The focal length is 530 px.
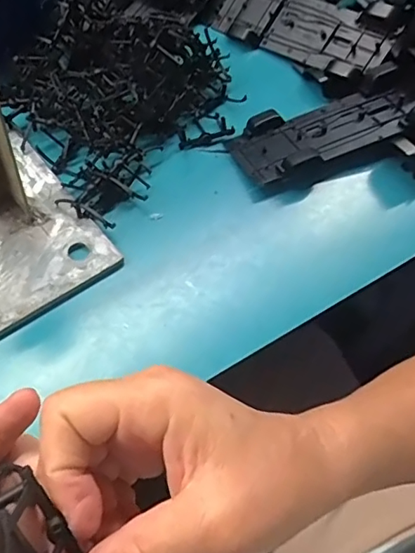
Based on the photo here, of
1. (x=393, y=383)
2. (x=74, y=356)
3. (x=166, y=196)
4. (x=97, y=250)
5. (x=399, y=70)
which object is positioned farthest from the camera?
(x=399, y=70)

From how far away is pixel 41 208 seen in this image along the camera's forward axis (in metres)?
0.44

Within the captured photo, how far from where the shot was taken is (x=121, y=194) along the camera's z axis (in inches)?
18.01

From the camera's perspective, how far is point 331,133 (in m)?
0.51

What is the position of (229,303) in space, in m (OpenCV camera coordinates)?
(0.016, 0.021, 0.424)

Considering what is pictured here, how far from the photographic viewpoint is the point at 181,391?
20.9 centimetres

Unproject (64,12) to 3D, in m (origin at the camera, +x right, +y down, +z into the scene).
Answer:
(-0.145, -0.269, 0.506)

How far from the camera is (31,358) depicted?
373 millimetres

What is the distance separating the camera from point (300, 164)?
1.564ft

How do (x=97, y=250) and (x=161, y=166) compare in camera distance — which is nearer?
(x=97, y=250)

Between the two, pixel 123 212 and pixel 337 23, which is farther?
pixel 337 23

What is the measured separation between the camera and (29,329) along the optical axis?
1.242 feet

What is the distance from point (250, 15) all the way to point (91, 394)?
0.53 metres

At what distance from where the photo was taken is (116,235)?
43.9cm

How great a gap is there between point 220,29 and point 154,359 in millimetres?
406

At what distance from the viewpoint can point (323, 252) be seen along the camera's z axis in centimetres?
46.1

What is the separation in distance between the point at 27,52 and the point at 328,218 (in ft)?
1.14

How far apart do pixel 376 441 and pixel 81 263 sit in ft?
0.84

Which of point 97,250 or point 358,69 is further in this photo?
point 358,69

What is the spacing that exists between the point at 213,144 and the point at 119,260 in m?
0.16

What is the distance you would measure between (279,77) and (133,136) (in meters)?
0.19

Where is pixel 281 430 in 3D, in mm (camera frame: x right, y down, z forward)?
(29, 62, 225)

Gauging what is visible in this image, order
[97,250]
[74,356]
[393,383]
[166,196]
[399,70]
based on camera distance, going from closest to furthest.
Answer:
[393,383]
[74,356]
[97,250]
[166,196]
[399,70]
